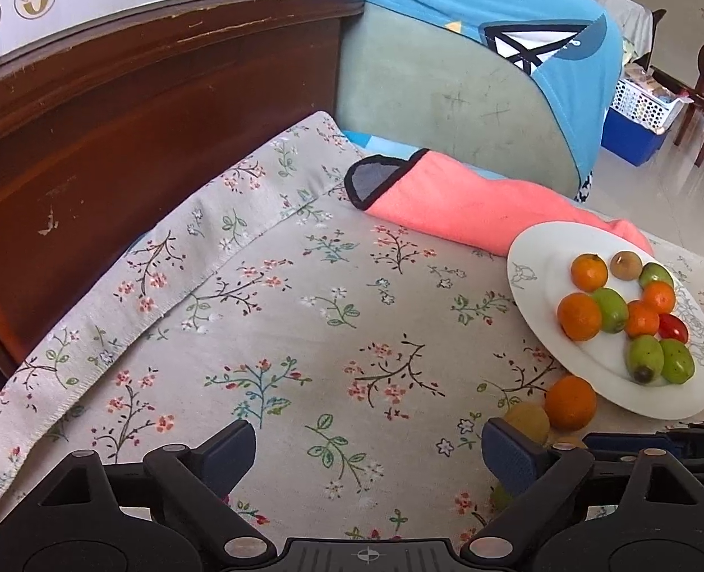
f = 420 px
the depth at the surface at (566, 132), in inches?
The camera is 15.5 in from the surface at (566, 132).
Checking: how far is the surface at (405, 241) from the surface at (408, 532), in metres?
roughly 0.219 m
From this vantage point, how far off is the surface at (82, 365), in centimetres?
19.8 cm, roughly.
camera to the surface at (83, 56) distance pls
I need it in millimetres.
Maybe 162 mm.
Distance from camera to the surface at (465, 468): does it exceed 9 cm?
Yes.
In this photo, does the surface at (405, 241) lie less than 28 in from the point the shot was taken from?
Yes.
